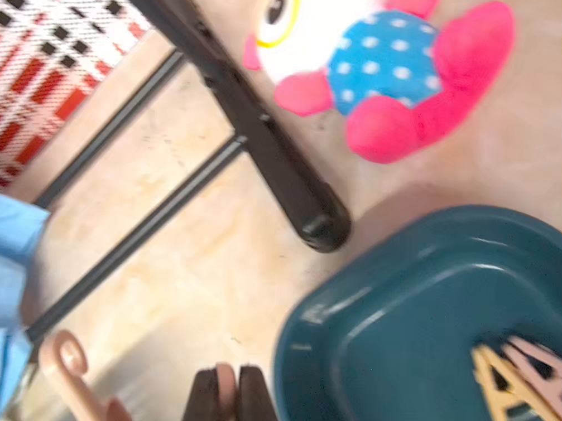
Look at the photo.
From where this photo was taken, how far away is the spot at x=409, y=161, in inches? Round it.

12 inches

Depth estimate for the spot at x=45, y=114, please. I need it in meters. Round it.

0.58 meters

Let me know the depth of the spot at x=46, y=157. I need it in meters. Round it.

0.55 meters

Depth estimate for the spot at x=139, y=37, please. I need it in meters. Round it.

0.56 meters

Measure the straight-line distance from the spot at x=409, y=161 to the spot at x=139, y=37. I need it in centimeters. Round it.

47 centimeters

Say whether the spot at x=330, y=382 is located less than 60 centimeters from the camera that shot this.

yes

